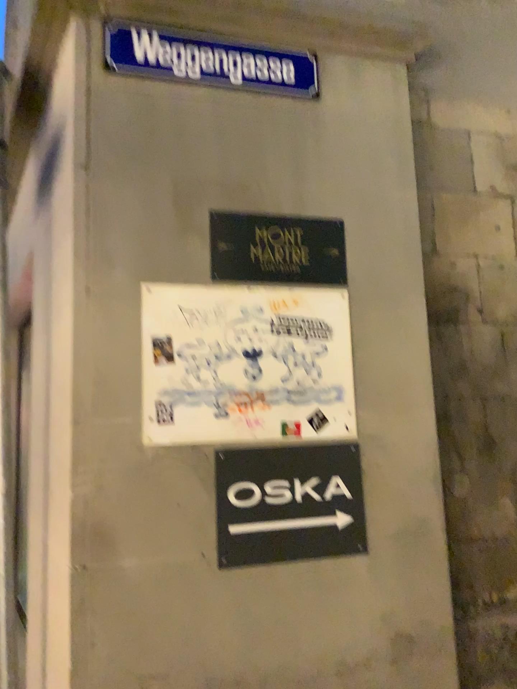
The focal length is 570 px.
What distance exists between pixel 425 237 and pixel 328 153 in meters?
0.57

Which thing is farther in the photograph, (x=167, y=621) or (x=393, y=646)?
(x=393, y=646)

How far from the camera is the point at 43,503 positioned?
233cm

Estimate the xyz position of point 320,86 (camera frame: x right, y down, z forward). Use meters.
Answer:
(0.26, -1.04, 2.37)

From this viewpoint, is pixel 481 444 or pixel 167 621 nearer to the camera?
pixel 167 621

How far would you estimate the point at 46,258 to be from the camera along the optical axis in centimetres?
245

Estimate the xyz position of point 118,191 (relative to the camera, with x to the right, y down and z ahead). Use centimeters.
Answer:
(-50, -53, 206)

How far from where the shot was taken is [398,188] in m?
2.40

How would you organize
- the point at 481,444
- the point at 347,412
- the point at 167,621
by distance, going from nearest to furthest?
the point at 167,621 < the point at 347,412 < the point at 481,444

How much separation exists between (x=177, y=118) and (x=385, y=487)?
161 centimetres

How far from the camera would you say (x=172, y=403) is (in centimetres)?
199

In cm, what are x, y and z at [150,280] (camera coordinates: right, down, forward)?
(-38, -20, 205)

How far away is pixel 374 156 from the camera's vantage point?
2.39 m

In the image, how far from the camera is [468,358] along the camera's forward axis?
2.47 metres

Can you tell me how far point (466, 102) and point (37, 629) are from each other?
2941 millimetres

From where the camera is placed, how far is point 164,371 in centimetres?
200

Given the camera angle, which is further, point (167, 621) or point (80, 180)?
point (80, 180)

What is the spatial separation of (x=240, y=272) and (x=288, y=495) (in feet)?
2.75

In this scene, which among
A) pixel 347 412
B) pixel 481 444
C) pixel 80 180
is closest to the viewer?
pixel 80 180

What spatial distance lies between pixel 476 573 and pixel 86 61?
2.50 m

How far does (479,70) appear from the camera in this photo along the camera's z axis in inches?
108

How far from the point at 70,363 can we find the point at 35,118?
145 centimetres

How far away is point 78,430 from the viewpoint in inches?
74.9
